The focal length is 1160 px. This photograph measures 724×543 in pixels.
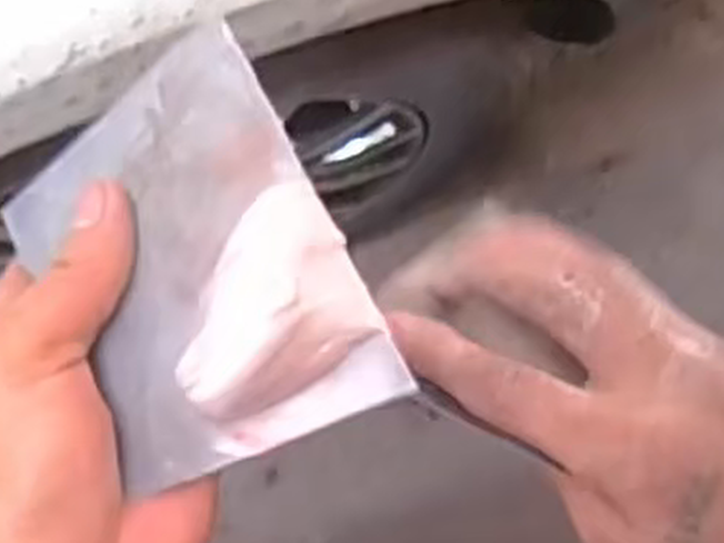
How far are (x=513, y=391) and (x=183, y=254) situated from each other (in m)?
0.113

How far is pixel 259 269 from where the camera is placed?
30.4 cm

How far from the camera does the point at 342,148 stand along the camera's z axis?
42.45 inches

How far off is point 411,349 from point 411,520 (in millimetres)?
976

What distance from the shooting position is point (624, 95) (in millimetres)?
1468

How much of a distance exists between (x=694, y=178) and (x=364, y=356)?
3.984 feet

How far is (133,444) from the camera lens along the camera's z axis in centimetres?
32.2

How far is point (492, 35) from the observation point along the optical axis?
1007mm

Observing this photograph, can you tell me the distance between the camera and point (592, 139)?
1.477 metres

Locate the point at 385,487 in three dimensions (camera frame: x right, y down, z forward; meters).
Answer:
(0.024, 0.248, 1.322)

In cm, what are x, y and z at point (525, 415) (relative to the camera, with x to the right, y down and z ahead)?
(4.9, 4.5, 36.6)

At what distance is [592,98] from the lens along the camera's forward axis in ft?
4.838

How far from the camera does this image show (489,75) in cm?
104.9

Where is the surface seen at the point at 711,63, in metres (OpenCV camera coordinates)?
(0.397, -0.236, 1.470)

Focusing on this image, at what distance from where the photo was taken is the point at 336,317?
30.2 cm
